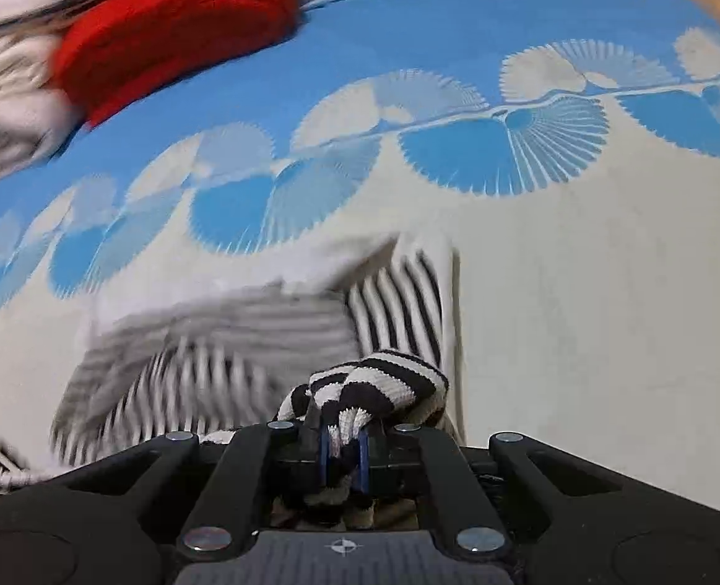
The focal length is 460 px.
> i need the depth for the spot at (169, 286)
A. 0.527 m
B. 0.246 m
A
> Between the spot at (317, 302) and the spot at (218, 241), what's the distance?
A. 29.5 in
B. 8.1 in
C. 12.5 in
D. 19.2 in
B
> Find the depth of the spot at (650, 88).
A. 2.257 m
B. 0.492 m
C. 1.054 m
B
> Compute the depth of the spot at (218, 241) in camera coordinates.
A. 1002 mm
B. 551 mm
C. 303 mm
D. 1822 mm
B
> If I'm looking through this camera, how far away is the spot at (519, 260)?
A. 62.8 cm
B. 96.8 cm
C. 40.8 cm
C
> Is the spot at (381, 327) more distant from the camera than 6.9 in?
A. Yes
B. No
A
